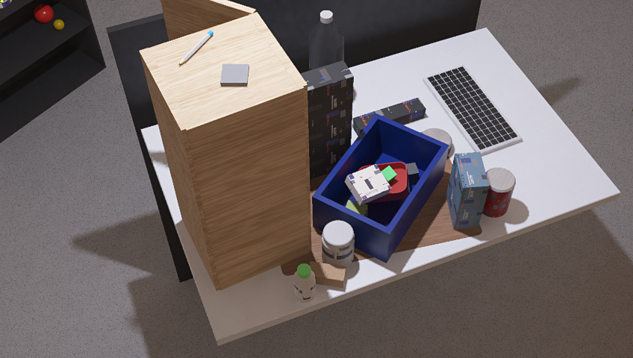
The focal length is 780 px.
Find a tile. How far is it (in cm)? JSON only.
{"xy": [234, 74], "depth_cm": 140.1}
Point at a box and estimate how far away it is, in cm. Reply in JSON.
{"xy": [367, 184], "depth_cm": 179.7}
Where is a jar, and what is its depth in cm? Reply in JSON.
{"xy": [337, 244], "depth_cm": 171.5}
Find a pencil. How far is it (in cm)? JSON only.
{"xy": [196, 47], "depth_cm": 144.6}
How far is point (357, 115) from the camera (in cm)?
208.9
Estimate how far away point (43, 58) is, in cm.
348.8
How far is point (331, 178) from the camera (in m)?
1.80
